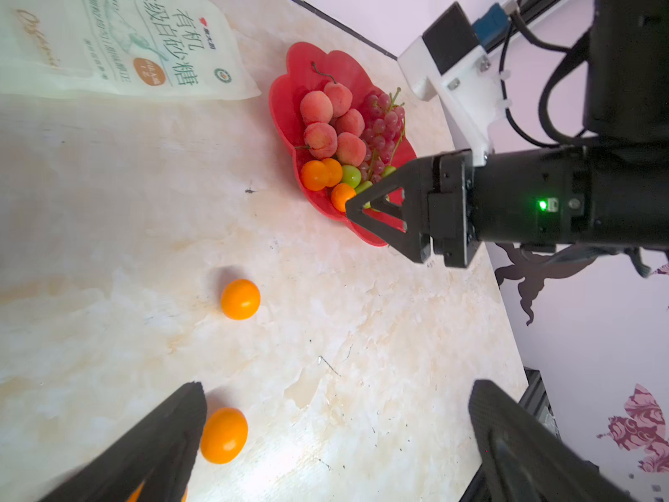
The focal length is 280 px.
Pushing the red scalloped fruit bowl seen at x=302, y=80 to the white pouch moves it, in depth from the camera, closer
Since the peach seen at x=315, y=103 won't move, the white pouch must go to the right in the image to meet it.
Compared with the peach, the white pouch is, in distance from the camera, closer.
For the red scalloped fruit bowl seen at x=302, y=80 to get to the white pouch, it must be dragged across the image to the left.
